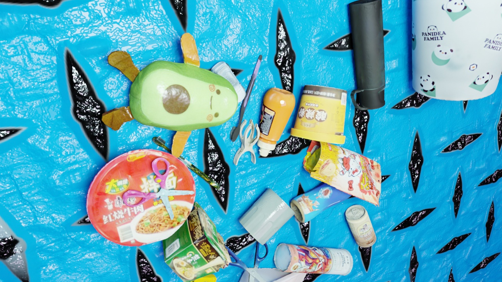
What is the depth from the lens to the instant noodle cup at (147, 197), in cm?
67.7
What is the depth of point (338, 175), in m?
0.828
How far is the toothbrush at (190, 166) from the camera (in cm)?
72.9
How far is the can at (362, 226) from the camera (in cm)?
99.0
